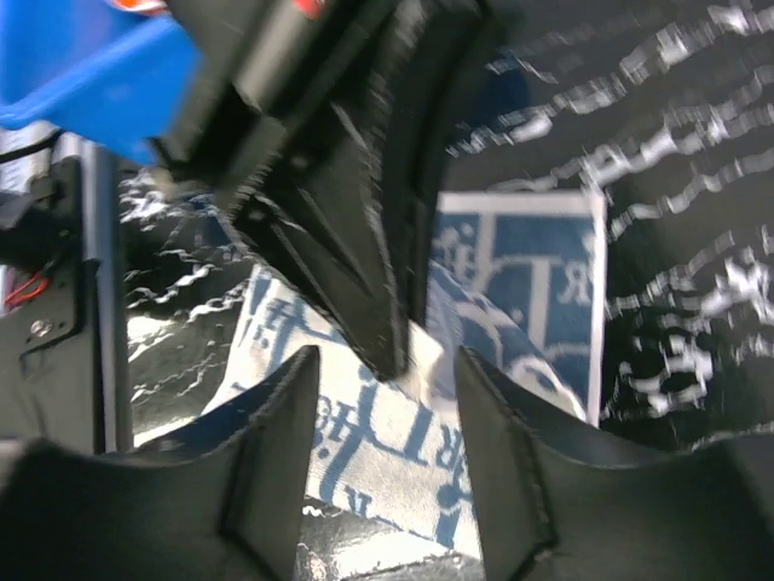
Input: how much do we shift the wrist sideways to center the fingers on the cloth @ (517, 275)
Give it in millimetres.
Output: right 81 mm
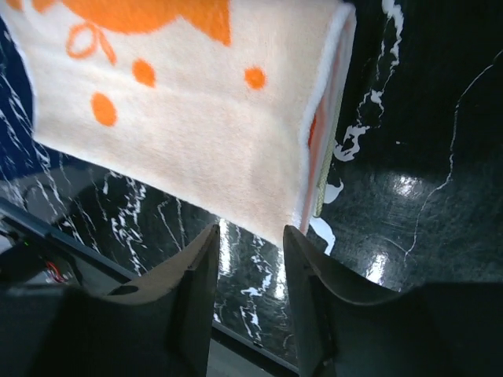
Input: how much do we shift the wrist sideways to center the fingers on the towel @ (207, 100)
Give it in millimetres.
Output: left 24 mm
